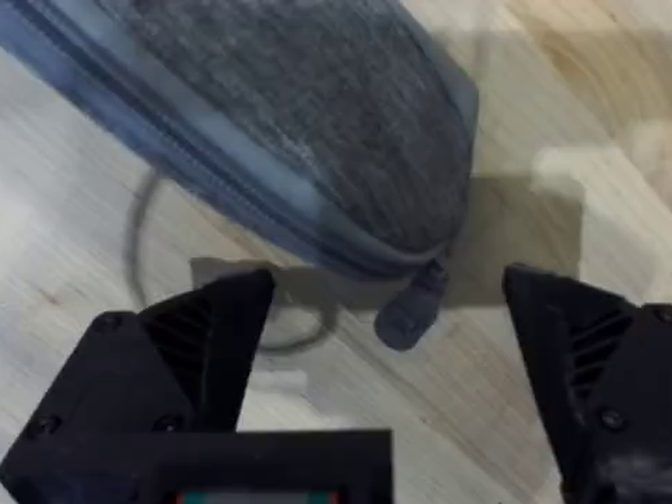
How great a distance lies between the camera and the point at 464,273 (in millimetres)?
208

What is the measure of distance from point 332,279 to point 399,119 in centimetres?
9.7

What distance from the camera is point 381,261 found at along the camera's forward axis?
12.4cm

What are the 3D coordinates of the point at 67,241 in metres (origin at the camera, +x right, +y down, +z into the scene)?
(-0.108, -0.004, 0.218)

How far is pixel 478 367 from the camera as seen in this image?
22.2 cm

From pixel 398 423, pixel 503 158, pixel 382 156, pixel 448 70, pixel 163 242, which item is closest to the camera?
pixel 382 156

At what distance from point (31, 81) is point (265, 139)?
0.140 m

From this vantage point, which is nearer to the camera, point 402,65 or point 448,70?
point 402,65

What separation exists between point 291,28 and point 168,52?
0.029 meters

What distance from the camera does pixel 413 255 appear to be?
0.131 meters

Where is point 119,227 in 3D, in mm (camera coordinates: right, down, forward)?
(-86, -10, 214)

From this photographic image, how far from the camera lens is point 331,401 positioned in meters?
0.234

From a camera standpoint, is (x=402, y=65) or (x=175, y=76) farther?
(x=402, y=65)

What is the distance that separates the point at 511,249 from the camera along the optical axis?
0.667 feet

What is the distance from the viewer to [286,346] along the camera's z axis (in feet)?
0.743

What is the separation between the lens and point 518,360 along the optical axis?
220mm

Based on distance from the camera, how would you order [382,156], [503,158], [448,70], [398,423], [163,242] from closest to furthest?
[382,156]
[448,70]
[503,158]
[163,242]
[398,423]

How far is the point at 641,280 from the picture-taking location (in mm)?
203

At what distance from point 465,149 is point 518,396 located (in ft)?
0.415

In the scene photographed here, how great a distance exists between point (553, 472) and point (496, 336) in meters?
0.080

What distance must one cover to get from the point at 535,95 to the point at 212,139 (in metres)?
0.131

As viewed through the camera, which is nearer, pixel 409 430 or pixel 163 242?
pixel 163 242

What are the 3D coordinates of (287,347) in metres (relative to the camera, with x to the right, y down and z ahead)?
(-0.021, 0.042, 0.227)
